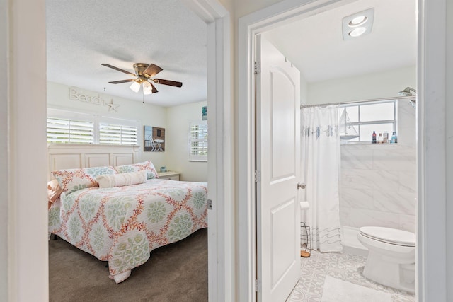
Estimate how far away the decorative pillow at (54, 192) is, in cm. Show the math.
Opposite edges: (51, 180), (53, 202)
Physical size ≈ 30.6 cm
Size in the image = √((53 − 51)² + (202 − 180)²) = 22 px
Focal length ≈ 210 px
Distance = focal length × physical size ÷ size in the image = 210 × 30.6 ÷ 22 = 292.1 cm
